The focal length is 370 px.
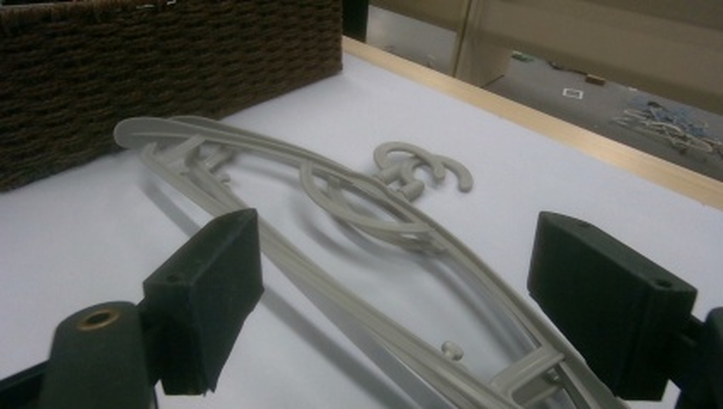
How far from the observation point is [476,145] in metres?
0.373

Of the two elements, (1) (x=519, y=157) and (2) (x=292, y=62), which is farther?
(2) (x=292, y=62)

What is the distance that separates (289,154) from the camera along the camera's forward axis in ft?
1.083

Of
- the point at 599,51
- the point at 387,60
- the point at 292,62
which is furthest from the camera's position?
the point at 599,51

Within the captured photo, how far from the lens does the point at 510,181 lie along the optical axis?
0.331 meters

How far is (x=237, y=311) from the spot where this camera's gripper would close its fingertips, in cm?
5.0

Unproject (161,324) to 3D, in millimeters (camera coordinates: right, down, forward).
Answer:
(-36, 21, 66)

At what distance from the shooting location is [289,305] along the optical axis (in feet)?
0.747

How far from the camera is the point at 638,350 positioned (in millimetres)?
69

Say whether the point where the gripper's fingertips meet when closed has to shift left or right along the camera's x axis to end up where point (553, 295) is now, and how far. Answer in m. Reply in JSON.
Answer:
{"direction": "right", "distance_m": 0.038}

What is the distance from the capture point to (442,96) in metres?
0.452

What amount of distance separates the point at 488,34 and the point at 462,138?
150.6 centimetres

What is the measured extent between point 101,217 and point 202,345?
10.53 inches

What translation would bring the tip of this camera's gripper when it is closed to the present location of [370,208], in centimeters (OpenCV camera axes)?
(-0.1, -0.3, 18.3)

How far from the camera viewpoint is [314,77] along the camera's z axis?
0.456 meters

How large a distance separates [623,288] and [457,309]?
168 mm

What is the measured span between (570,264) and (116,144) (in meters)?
0.369

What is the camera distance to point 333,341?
8.35 inches

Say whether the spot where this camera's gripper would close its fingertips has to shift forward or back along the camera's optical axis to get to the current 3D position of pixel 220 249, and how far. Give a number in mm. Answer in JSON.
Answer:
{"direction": "back", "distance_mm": 36}

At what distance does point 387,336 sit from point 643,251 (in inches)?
8.29

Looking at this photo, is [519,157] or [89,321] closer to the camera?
[89,321]

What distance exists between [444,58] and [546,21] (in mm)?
877

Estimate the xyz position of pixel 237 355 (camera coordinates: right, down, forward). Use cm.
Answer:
(-6.8, 8.3, 20.4)

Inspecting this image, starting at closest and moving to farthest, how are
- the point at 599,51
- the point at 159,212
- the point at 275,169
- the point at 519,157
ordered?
the point at 159,212, the point at 275,169, the point at 519,157, the point at 599,51

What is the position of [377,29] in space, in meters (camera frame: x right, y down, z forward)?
(0.115, -1.180, 2.491)

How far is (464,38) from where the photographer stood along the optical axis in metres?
1.715
